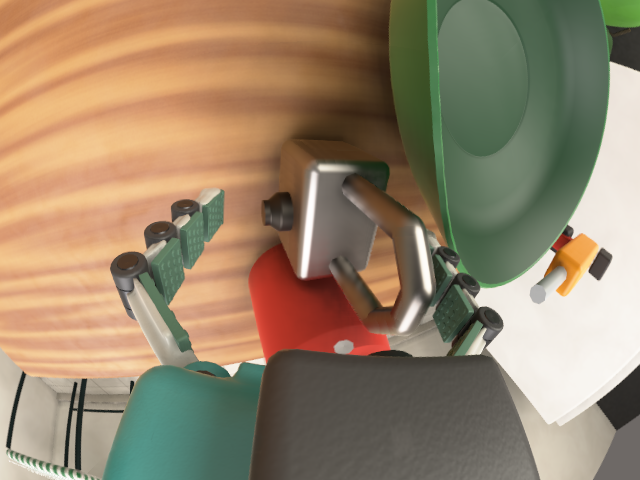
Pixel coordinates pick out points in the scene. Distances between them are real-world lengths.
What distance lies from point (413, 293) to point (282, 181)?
0.134 meters

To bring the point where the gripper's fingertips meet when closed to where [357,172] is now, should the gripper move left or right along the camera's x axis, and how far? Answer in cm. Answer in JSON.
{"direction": "right", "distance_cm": 2.2}

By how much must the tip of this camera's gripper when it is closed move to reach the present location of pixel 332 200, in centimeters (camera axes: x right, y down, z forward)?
(0.7, -1.4, 0.1)

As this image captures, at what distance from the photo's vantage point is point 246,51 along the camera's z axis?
0.143 meters

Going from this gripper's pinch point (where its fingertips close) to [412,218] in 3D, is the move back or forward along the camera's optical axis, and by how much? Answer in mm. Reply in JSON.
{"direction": "back", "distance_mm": 47}

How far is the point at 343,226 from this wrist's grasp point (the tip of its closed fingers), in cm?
2.1

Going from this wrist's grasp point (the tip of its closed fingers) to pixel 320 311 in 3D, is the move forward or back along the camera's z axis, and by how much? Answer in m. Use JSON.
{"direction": "forward", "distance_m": 0.018}

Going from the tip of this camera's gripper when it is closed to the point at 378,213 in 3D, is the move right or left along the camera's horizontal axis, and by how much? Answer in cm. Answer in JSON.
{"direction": "right", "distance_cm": 2.7}

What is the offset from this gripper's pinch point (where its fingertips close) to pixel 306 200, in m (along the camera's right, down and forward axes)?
(-0.008, -0.013, -0.002)

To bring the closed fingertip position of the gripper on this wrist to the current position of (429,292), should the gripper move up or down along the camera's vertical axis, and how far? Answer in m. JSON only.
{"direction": "down", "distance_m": 0.031}

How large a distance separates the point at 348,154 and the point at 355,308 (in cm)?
9.7

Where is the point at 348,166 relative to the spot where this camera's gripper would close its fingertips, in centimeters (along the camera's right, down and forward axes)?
(1.7, -3.3, -0.6)

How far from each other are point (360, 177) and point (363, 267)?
3.08 inches

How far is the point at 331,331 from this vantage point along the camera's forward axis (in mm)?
154

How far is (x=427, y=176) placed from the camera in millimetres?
128

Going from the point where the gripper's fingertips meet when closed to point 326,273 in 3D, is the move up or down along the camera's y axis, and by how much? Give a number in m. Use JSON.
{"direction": "down", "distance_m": 0.034}

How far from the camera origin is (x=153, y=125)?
14.7 centimetres

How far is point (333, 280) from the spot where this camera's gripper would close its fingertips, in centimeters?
6.6

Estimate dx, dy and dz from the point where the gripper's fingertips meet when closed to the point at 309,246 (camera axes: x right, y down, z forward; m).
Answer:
(-0.007, 0.014, 0.014)

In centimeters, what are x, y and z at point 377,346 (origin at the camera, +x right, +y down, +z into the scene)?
(3.9, 7.2, 15.9)
